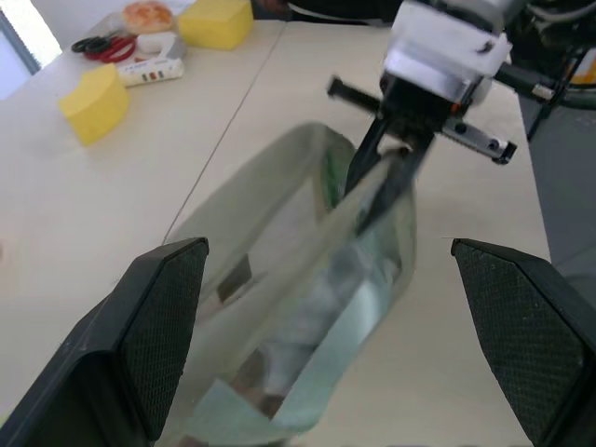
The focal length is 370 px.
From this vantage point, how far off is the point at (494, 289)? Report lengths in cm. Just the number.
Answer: 8.2
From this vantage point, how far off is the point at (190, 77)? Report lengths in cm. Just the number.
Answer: 59.8
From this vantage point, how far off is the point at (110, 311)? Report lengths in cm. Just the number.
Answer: 6.4
